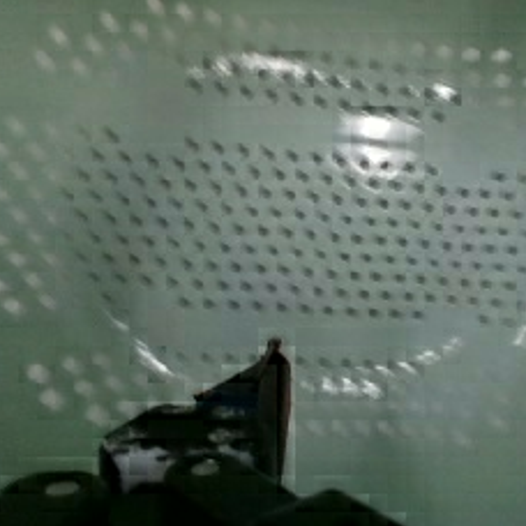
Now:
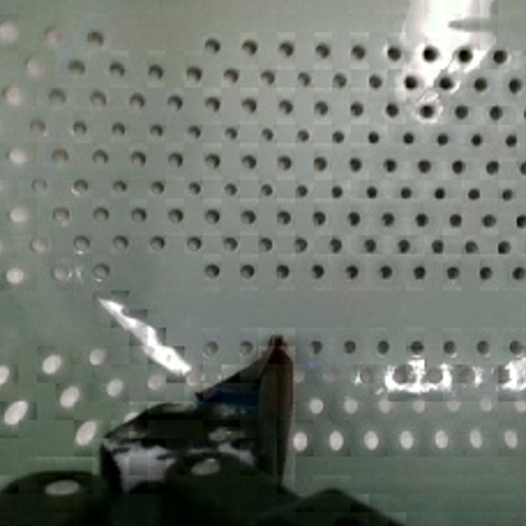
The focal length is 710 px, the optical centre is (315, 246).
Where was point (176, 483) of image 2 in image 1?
on the gripper
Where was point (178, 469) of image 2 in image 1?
on the gripper
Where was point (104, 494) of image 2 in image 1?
on the gripper
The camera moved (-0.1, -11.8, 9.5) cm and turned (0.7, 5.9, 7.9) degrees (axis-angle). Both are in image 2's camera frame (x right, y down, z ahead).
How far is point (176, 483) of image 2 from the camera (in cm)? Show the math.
Same point in image 1: it moves with the camera, so can't triangulate
Estimated depth ≈ 10.2 cm
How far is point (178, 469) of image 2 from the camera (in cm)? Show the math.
Same point in image 1: it moves with the camera, so can't triangulate
Estimated depth ≈ 10.4 cm
